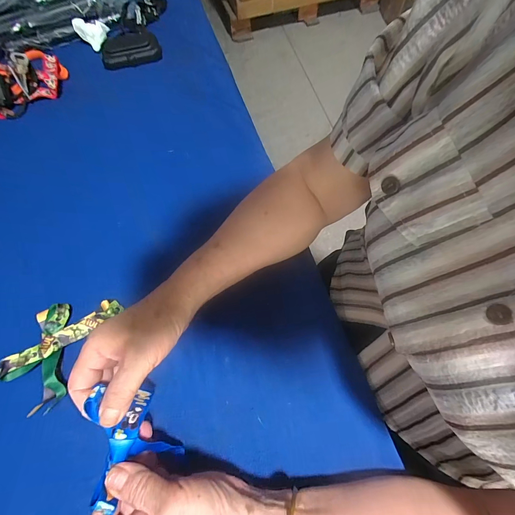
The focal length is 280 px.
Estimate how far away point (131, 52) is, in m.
0.51
